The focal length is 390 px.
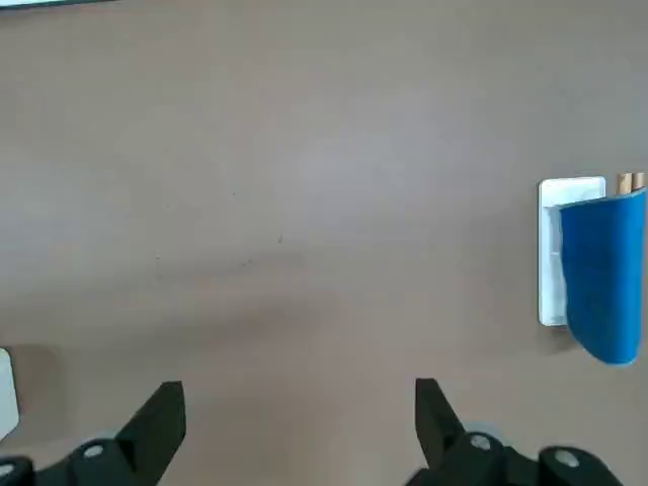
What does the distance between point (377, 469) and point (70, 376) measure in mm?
523

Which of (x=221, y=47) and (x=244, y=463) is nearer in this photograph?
(x=221, y=47)

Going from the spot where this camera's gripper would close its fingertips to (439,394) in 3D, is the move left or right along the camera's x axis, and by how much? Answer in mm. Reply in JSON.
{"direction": "right", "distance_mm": 44}

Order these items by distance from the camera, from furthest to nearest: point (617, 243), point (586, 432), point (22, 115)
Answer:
point (586, 432) > point (22, 115) > point (617, 243)

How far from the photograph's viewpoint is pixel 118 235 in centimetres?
60.2

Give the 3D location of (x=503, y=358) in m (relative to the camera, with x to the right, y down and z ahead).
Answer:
(0.295, 0.189, 0.646)

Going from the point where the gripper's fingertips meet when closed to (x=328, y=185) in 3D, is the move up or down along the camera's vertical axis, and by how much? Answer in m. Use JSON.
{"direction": "up", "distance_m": 0.146}

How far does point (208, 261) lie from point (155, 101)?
25.3 centimetres

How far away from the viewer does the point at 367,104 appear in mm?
597

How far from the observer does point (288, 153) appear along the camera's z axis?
60.0cm

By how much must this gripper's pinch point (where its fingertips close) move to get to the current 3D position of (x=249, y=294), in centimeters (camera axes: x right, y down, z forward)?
(-11.1, 2.3, 46.4)

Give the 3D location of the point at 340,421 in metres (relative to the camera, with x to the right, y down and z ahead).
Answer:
(0.025, 0.293, 0.645)

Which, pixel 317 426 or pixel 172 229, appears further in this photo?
pixel 317 426

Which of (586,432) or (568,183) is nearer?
(568,183)

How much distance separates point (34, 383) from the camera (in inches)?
24.33

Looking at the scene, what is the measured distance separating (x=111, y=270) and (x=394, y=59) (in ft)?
1.781

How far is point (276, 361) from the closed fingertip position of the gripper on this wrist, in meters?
0.499

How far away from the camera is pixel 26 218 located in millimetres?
593

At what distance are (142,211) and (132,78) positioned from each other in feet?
0.648

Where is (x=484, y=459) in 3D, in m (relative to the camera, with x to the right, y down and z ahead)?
(0.036, 0.049, 0.088)

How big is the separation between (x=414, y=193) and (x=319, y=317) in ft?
0.809

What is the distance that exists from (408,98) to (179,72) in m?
0.347

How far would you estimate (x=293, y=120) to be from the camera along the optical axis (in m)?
0.595

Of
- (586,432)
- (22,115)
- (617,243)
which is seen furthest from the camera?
(586,432)

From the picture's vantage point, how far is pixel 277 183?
60.4cm

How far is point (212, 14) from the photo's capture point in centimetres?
57.6

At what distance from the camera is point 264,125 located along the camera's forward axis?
59.5 centimetres
